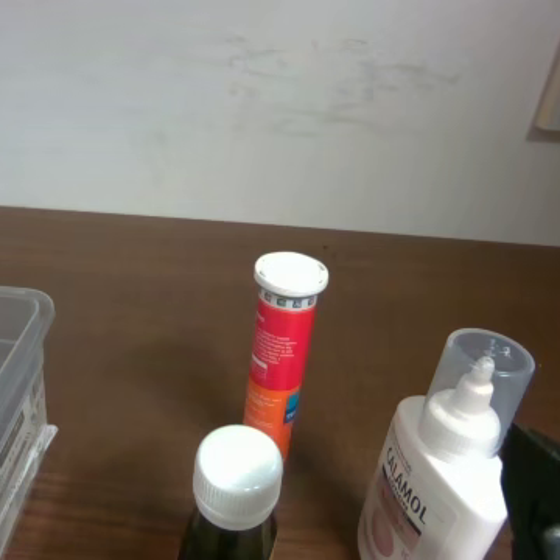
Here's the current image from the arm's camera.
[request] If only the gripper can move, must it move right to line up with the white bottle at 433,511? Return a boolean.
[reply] True
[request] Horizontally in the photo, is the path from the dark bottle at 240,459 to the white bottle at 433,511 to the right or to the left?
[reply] Right
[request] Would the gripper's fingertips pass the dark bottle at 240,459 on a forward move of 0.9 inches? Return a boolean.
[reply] False
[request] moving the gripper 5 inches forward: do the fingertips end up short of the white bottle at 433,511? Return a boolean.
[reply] False
